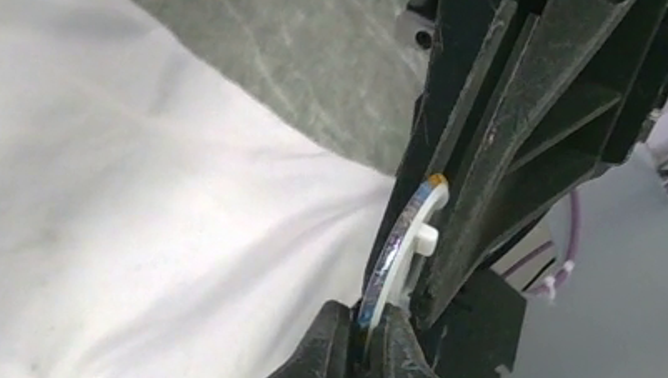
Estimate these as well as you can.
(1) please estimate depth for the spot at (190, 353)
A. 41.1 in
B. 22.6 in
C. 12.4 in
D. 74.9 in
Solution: C.
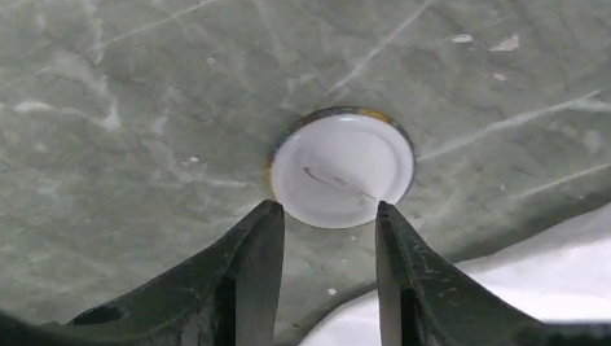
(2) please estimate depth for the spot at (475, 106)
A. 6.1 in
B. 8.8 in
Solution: A.
